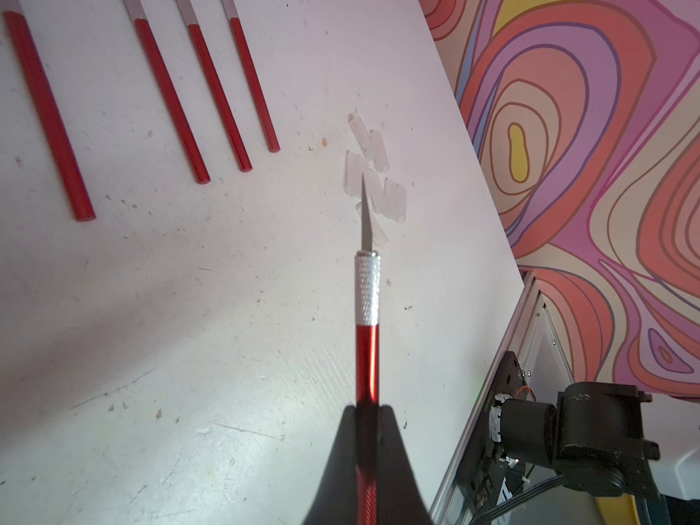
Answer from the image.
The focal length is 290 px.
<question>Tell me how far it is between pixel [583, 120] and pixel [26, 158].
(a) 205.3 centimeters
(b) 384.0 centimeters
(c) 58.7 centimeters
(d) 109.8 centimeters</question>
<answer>c</answer>
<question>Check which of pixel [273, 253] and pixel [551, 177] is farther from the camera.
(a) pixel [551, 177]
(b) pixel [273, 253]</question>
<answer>a</answer>
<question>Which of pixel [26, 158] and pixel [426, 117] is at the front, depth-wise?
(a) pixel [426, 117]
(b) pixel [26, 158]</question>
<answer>b</answer>
